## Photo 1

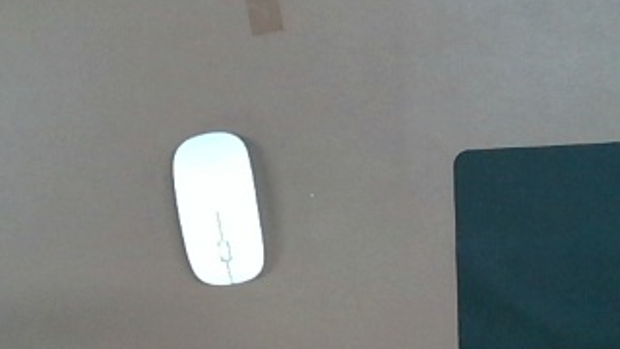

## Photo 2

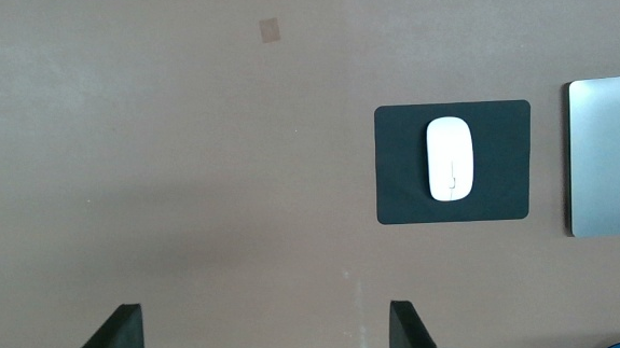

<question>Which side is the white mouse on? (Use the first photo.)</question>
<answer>Left</answer>
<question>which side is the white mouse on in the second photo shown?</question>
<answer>Right</answer>
